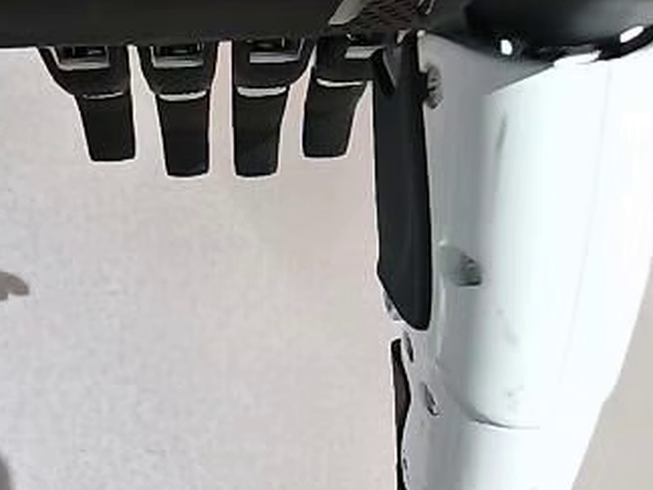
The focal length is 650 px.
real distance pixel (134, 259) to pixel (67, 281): 8.1 centimetres
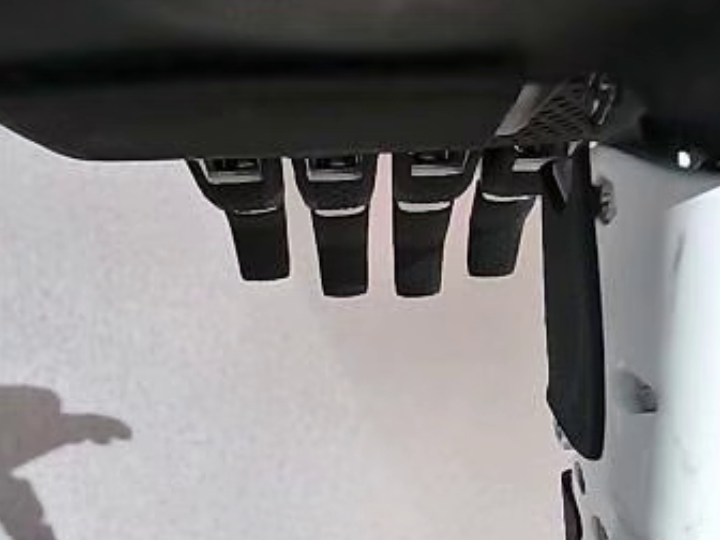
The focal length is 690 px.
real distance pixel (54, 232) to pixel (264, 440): 29.3 centimetres
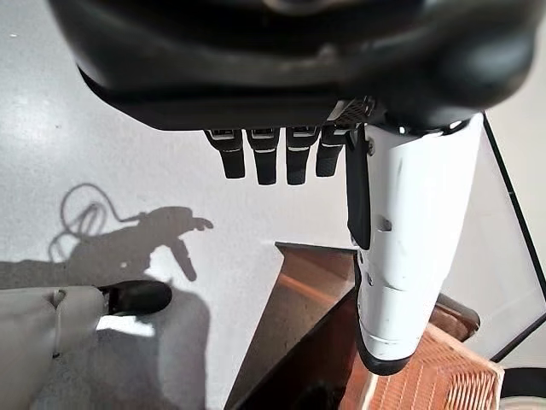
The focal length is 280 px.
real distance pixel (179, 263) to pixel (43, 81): 48.1 centimetres
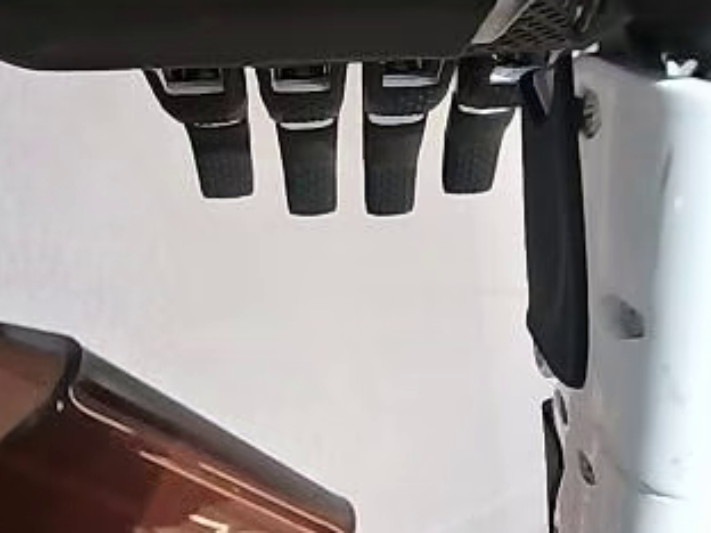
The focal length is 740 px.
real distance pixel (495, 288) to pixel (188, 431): 105.9 centimetres
